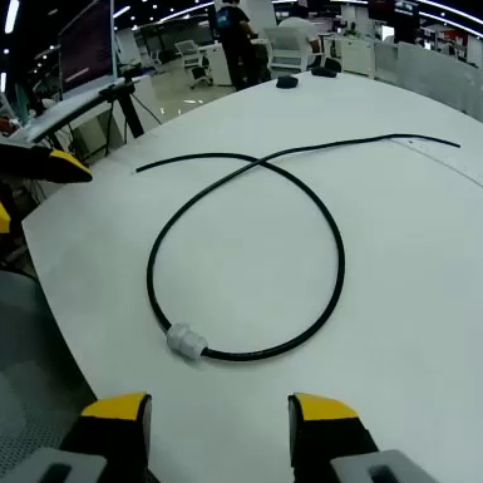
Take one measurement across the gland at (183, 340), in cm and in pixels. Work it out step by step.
Real size ~ 3.3 cm
Endpoints: (166, 331), (203, 351)
Size in pixels = sqrt((203 - 166)**2 + (351 - 331)**2) = 42 px
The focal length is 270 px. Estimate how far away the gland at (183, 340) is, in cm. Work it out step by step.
Depth = focal length * real size / size in pixels = 270 * 3.3 / 42 = 21.2 cm
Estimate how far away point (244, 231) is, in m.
0.276
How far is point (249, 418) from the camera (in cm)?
16.8
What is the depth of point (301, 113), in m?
0.459
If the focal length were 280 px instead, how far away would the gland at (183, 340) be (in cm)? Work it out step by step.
Depth = focal length * real size / size in pixels = 280 * 3.3 / 42 = 22.0 cm
